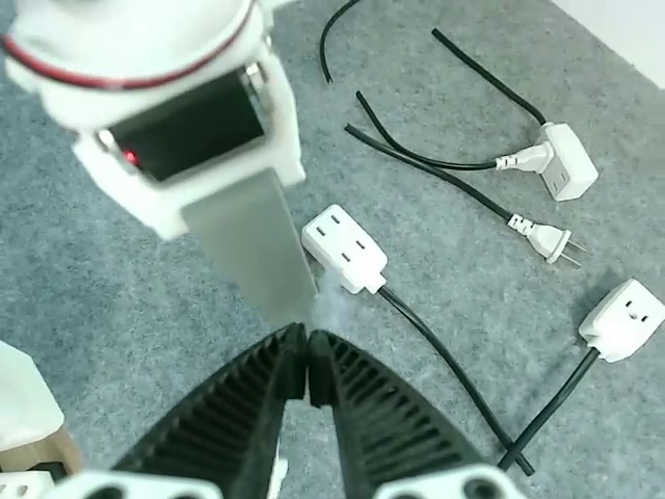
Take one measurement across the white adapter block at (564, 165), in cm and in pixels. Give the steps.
True span ~ 5.5 cm
Endpoints: (542, 126), (581, 194)
Apparent span = sqrt((581 - 542)**2 + (194 - 126)**2) = 78 px
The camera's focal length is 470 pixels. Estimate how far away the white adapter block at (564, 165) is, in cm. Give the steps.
Distance from the camera = focal length * true span / apparent span = 470 * 5.5 / 78 = 33.1 cm
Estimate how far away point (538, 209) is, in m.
0.330
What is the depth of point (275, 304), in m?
0.146
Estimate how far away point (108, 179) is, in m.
0.103
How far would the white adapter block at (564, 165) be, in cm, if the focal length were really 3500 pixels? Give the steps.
Distance from the camera = focal length * true span / apparent span = 3500 * 5.5 / 78 = 246.8 cm
